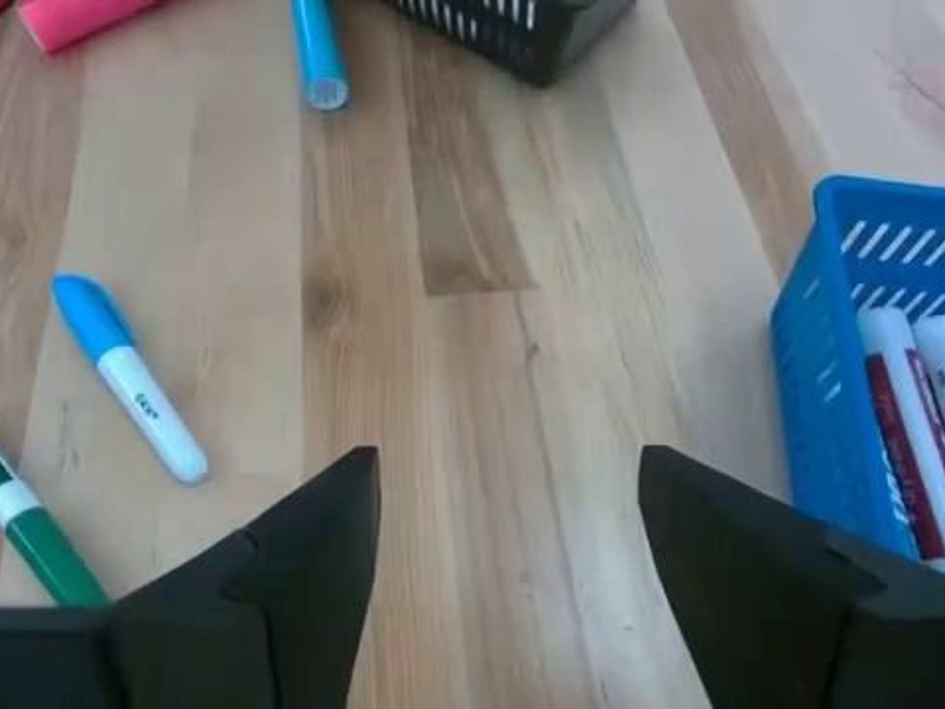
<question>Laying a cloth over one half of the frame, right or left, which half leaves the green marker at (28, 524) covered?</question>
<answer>left</answer>
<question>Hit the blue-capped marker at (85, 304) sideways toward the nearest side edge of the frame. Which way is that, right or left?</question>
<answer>left</answer>
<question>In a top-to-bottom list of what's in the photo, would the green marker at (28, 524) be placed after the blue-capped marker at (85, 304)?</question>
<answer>yes</answer>
